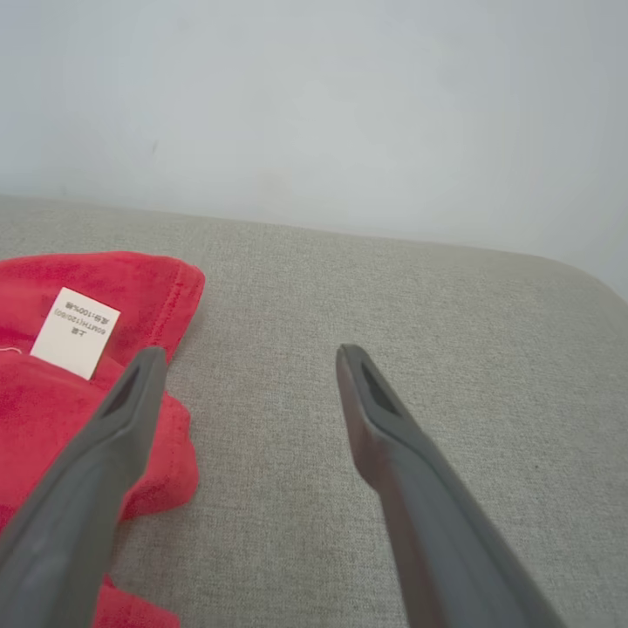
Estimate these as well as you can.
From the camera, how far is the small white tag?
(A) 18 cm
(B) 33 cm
(A)
